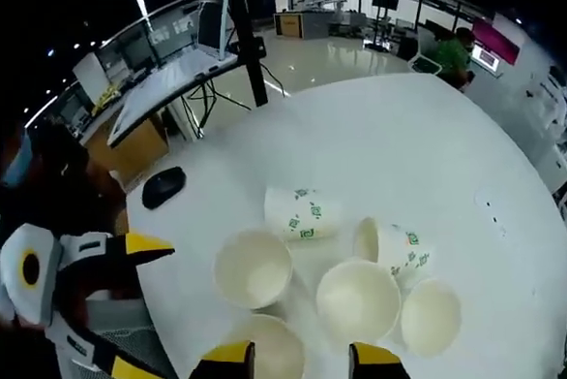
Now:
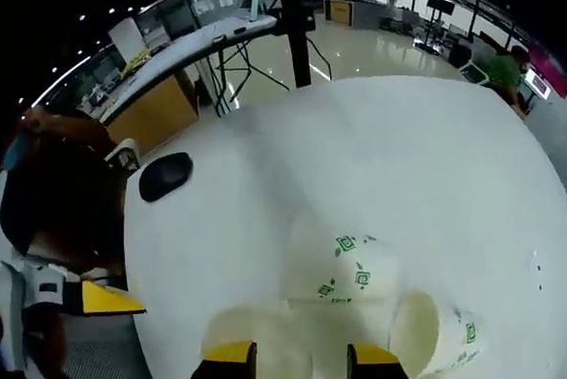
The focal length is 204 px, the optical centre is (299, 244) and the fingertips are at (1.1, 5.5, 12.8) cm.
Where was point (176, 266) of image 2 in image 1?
[181, 250]
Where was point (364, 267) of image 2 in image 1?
[315, 203]
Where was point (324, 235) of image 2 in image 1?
[287, 189]
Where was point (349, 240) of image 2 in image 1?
[304, 191]
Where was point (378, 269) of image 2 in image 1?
[326, 205]
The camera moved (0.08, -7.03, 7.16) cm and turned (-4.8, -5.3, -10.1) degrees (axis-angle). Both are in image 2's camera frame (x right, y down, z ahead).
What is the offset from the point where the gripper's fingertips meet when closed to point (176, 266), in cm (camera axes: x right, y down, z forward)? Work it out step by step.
Match in image 1: (181, 250)
Lens distortion: too large to triangulate
Depth ~ 21.1 cm
Right of the camera ~ -14.7 cm
Down from the camera ~ 2.6 cm
From the fingertips = (right, down, depth) - fingertips = (-14.7, 2.6, 21.1) - (1.1, 5.5, 12.8) = (-15.8, -2.9, 8.3) cm
Between the fingers? no
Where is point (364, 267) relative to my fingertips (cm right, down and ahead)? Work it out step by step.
Match in image 1: (315, 203)
Lens distortion: small
Without the rotation = (315, 203) rotated by (4.8, 5.3, 10.1) degrees = (343, 190)
Parallax in y = 190 - 267 = -77 px
Pixels from centre = 190 - 244 = -54 px
Depth = (focal length * move down - pixels from centre * move ahead) / parallax = (204 * (-7.03) - (-54) * 7.16) / (-77) = (-1434.12 - (-386.64)) / (-77) = -1047.48 / (-77) = 13.6 cm
Right of the camera ~ 4.5 cm
Down from the camera ~ 1.6 cm
From the fingertips = (right, down, depth) - fingertips = (4.5, 1.6, 13.6) - (1.1, 5.5, 12.8) = (3.4, -3.9, 0.8) cm
Between the fingers? no
